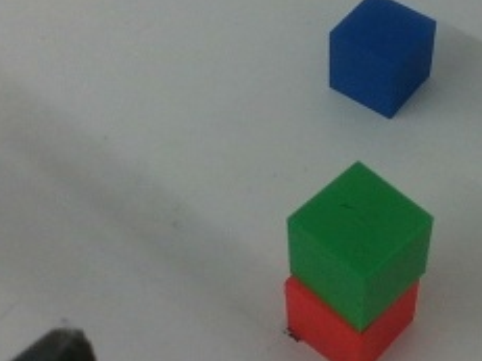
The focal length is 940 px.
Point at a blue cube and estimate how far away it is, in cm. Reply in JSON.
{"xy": [382, 38], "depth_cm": 58.2}
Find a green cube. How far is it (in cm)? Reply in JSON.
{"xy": [359, 232], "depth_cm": 43.4}
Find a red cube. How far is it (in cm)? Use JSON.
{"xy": [349, 347], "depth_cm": 48.0}
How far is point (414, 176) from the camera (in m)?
0.581
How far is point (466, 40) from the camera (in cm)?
65.1
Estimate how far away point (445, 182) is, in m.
0.580
